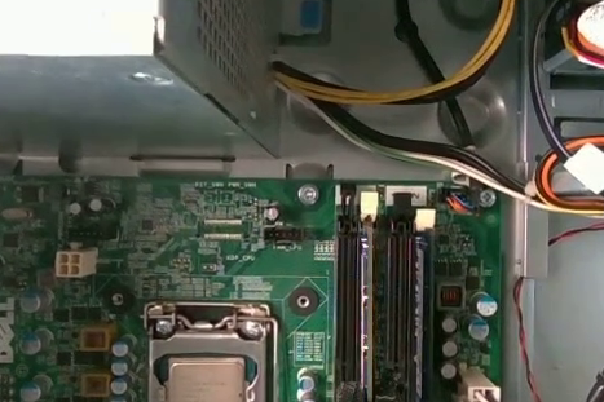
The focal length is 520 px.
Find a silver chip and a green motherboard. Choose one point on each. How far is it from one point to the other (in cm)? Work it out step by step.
Silver chip: at (204, 385), depth: about 20.1 cm
Green motherboard: at (124, 327), depth: about 20.5 cm
Difference in the image plane: about 4.0 cm
Depth difference = 20.5 - 20.1 = 0.4 cm
Distance = sqrt(difference in the image plane^2 + depth difference^2) = sqrt(4.0^2 + 0.4^2) = 4.0 cm
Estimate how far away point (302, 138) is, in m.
0.22
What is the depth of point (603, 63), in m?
0.15
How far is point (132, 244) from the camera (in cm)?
20.6
